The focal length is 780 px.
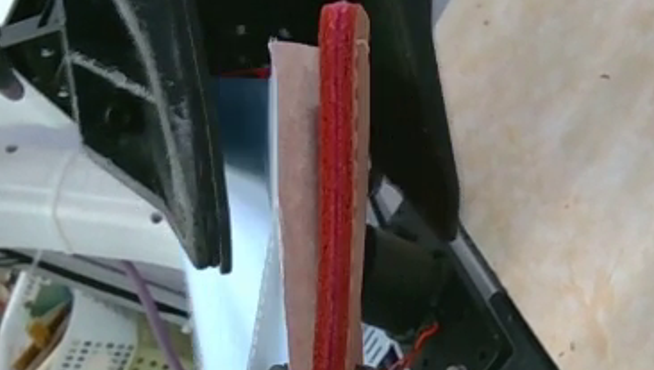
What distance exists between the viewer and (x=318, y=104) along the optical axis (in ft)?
0.304

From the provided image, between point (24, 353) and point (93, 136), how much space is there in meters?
0.860

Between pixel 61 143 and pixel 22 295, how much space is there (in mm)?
647

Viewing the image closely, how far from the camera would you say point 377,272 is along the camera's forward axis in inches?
19.36

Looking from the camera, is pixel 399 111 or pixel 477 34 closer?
pixel 399 111

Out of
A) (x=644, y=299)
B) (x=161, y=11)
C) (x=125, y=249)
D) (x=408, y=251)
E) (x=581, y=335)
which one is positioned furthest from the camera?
(x=408, y=251)

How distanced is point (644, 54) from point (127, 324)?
2.065 feet

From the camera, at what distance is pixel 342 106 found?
9.2cm

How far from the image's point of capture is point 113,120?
7.52 inches

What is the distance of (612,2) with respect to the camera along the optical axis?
487mm

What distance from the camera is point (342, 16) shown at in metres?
0.091

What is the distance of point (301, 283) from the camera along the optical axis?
94mm

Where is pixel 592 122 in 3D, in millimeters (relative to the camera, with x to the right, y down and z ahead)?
(156, -36, 455)

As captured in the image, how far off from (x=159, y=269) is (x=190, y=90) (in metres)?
0.667

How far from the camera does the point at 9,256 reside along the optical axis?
749 millimetres

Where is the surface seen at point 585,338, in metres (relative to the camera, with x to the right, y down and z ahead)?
(0.134, 0.079, 0.389)

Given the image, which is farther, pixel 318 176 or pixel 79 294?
pixel 79 294

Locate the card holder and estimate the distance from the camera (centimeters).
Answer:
(336, 161), 9.2 centimeters
